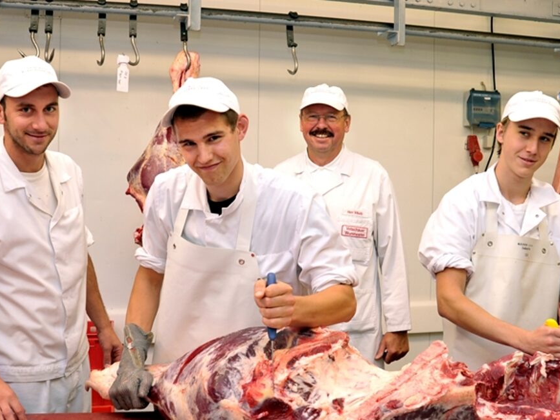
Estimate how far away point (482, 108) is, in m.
4.676
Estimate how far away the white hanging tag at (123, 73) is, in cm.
384.0
